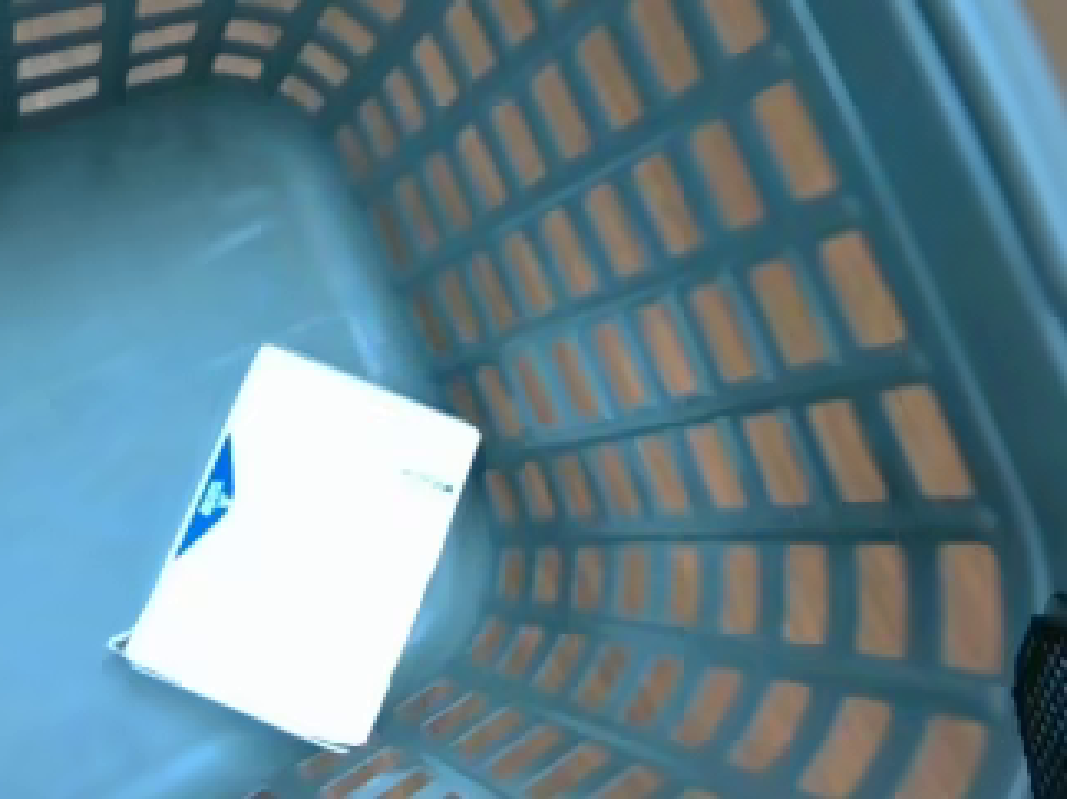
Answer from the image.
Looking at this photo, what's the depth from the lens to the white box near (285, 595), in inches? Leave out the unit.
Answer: 13.3
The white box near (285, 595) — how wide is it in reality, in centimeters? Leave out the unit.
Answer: 7.9
